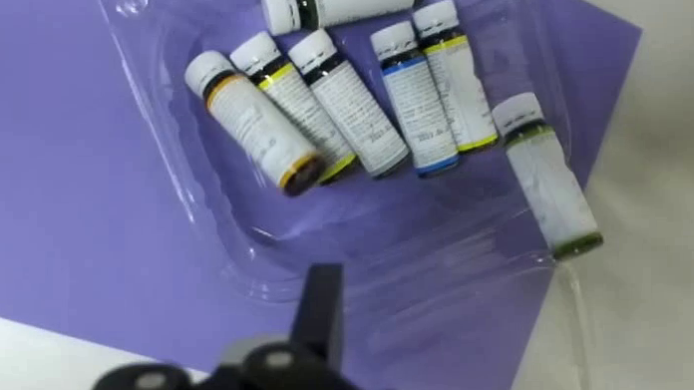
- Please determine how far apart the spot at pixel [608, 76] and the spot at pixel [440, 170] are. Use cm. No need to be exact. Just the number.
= 12
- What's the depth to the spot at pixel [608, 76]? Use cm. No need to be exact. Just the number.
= 42
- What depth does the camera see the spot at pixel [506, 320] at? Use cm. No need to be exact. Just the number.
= 42
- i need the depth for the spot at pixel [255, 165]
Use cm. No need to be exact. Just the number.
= 38
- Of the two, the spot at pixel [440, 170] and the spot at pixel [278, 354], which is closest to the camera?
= spot at pixel [278, 354]
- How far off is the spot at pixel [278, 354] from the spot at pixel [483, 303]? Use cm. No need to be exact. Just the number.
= 31
